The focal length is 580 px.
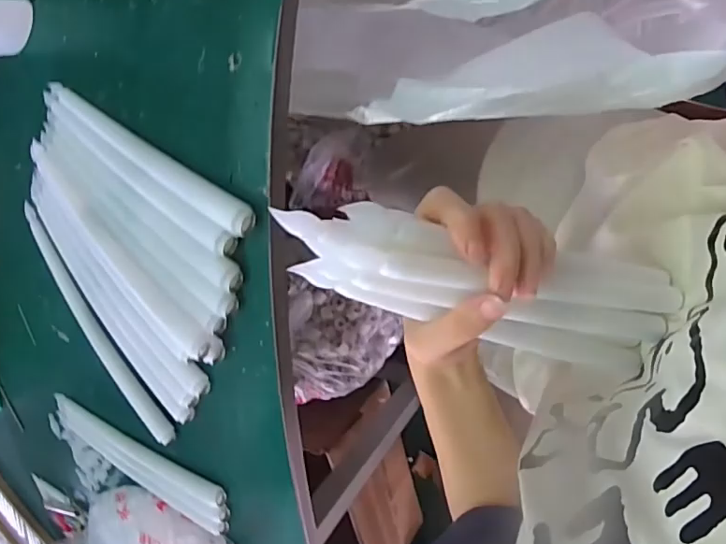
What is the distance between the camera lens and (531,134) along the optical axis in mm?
521

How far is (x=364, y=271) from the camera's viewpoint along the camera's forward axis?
0.252m

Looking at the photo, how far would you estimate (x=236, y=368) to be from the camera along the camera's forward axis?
1.334ft

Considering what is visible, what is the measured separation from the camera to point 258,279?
1.206ft

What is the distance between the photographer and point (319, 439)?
1.108 metres

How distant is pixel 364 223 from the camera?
24.8 cm

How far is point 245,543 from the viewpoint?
1.607 ft
